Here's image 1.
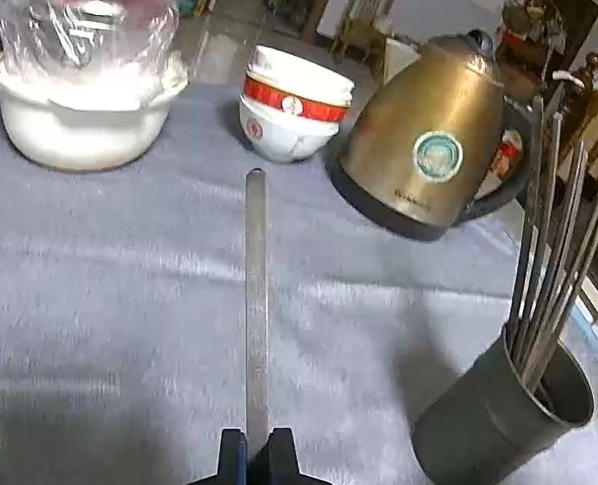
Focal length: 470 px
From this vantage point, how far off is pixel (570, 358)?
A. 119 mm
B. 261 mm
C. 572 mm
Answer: B
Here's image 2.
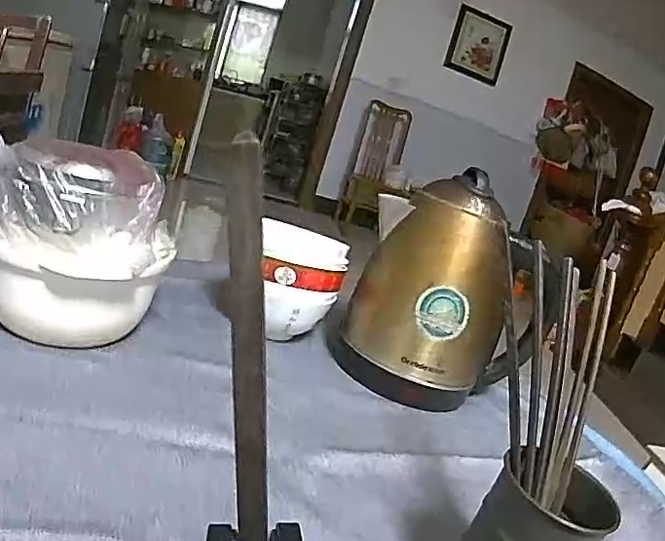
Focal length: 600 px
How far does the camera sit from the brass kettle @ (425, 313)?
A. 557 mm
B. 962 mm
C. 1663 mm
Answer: A
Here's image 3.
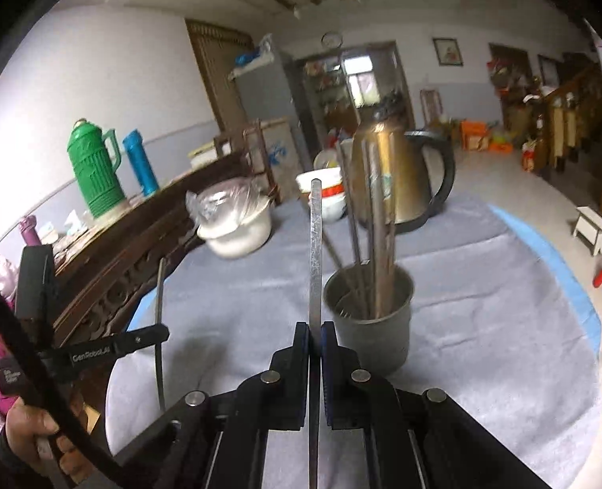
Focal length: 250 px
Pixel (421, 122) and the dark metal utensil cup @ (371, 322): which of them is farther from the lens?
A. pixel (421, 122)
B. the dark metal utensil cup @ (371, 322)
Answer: A
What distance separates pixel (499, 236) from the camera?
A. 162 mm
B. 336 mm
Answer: B
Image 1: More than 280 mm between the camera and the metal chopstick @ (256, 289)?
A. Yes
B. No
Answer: B
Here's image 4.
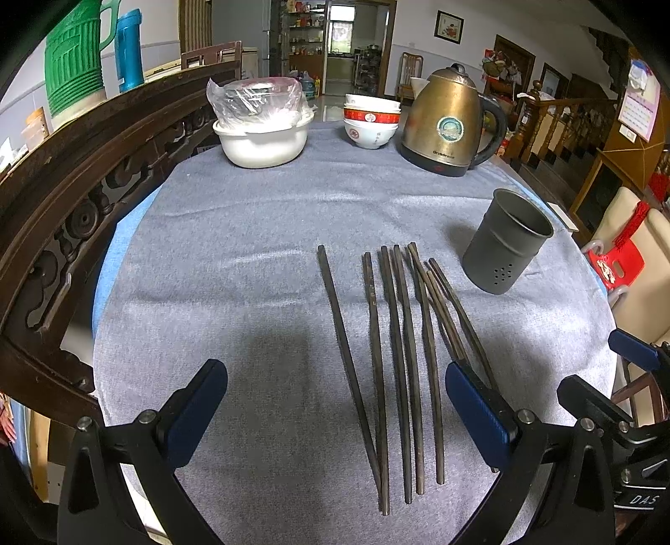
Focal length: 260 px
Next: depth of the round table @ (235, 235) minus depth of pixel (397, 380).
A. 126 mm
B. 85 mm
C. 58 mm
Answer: B
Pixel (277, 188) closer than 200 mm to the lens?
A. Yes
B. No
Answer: B
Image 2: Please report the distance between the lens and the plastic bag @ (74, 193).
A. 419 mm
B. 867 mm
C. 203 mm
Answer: A
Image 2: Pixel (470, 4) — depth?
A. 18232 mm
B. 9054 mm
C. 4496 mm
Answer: C
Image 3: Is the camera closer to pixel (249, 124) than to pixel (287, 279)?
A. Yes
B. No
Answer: B
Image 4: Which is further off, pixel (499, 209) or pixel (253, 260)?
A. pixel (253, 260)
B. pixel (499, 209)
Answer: A
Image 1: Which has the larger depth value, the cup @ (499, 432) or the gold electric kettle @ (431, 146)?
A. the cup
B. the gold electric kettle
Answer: B
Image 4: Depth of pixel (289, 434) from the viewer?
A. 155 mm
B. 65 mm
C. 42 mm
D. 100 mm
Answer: A
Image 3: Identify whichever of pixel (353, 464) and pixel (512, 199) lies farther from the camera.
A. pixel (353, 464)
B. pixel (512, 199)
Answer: B
